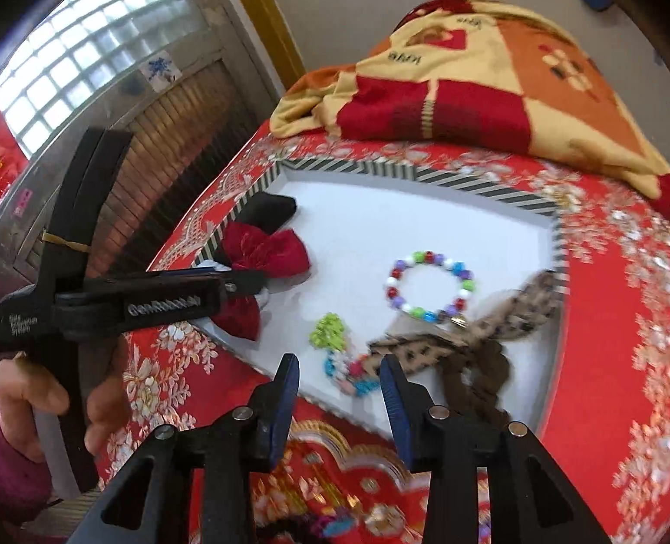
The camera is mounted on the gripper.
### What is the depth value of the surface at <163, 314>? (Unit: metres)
about 0.096m

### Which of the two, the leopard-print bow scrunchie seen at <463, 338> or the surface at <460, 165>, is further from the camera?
the surface at <460, 165>

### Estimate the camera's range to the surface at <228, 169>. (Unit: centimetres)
about 45.2cm

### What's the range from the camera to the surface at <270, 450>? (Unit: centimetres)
about 6.3cm

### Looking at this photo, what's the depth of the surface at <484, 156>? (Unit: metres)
about 0.282m

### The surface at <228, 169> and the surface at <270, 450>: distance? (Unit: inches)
about 19.5in

